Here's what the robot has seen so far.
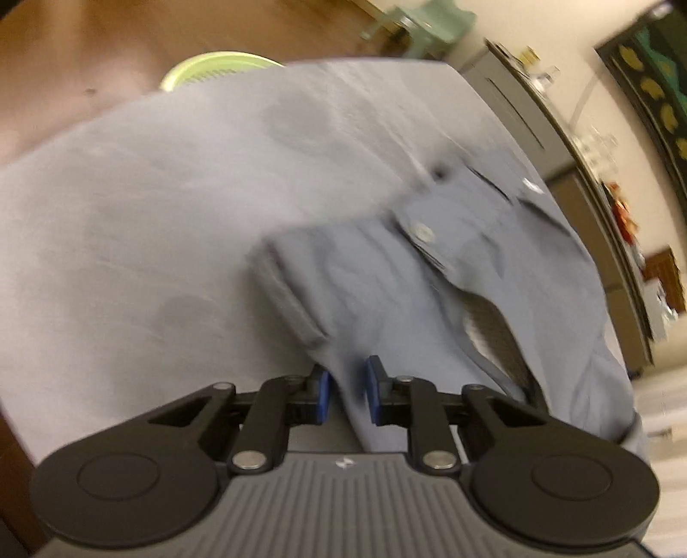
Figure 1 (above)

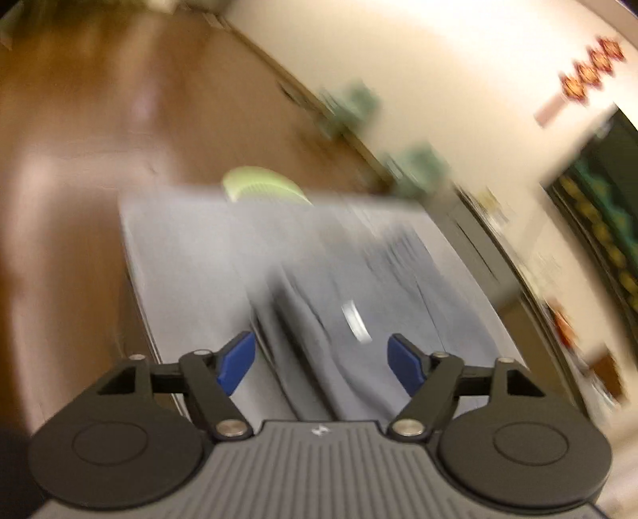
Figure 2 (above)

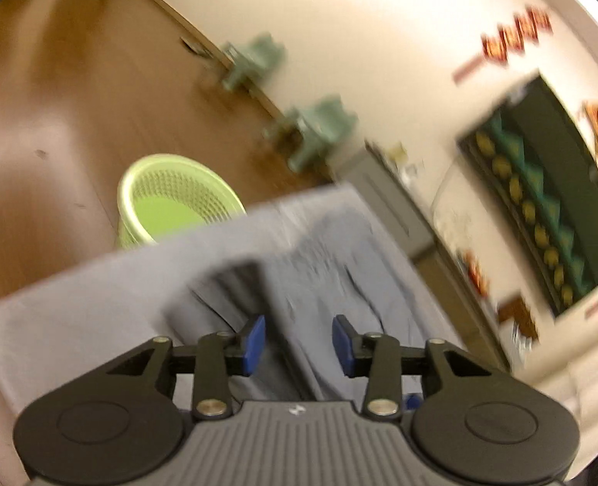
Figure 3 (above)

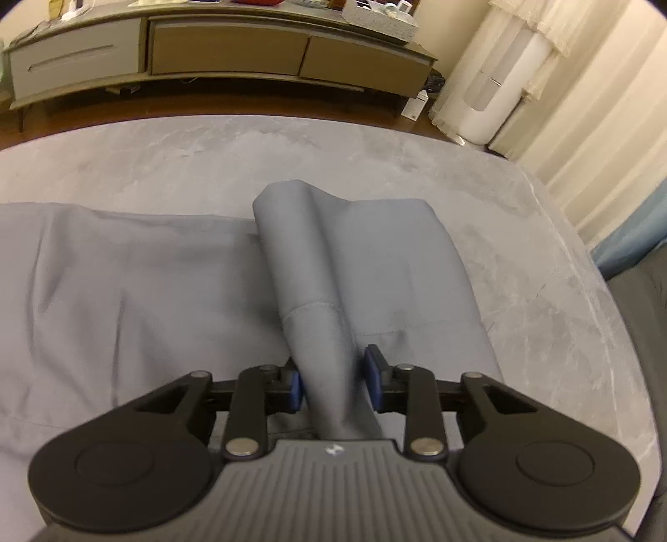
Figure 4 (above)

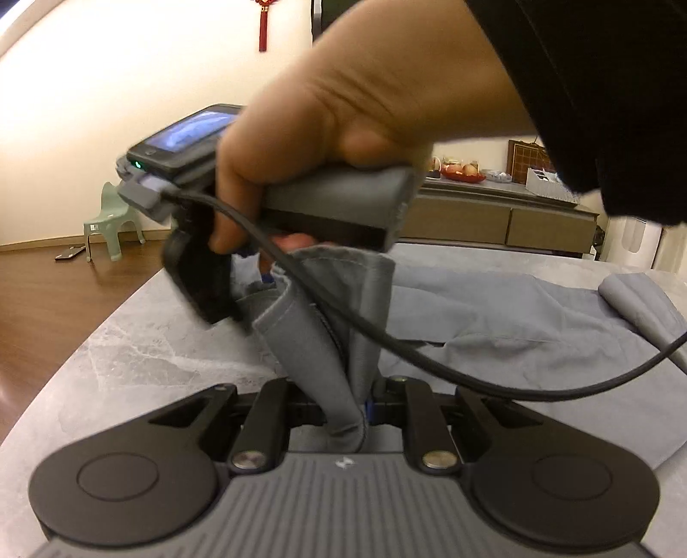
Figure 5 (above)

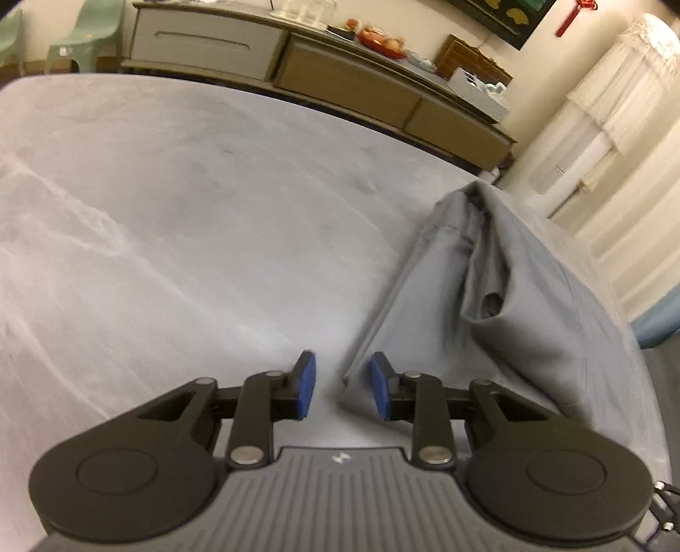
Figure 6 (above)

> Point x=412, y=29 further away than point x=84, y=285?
Yes
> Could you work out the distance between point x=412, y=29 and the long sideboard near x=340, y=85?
0.602 m
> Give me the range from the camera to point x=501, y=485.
0.048 m
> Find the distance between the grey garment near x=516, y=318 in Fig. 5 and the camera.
0.348 m
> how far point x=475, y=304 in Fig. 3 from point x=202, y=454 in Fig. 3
1.720 m
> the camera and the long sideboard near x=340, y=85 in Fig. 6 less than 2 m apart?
Yes
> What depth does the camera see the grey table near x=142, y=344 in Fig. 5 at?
0.289 m
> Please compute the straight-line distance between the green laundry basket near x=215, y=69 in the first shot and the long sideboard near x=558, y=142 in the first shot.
1.324 m
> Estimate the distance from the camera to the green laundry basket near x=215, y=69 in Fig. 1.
0.419 m
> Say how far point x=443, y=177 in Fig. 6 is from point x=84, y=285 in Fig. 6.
0.403 m
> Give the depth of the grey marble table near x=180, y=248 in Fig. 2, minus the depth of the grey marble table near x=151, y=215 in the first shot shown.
0.093 m
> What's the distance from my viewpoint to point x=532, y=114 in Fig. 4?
1.310 m
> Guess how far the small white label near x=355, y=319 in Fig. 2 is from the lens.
0.327 m
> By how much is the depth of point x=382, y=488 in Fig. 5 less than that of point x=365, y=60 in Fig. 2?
1.919 m
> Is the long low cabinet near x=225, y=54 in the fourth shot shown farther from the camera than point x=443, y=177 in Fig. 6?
Yes
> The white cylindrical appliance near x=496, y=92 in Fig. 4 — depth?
1.215 m
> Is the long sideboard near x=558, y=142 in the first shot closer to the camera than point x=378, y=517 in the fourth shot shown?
No
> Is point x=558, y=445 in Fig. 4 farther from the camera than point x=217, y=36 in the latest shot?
No
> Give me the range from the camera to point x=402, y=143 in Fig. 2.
1.987 m
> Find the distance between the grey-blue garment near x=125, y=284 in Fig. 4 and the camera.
0.167 m
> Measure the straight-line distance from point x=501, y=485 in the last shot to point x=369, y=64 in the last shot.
1.326 m
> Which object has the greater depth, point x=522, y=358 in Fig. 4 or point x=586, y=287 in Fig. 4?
Point x=586, y=287 in Fig. 4
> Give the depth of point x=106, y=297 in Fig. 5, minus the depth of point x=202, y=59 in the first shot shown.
0.921 m
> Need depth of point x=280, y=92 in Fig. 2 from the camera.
1.907 m
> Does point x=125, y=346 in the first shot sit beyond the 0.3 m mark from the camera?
No
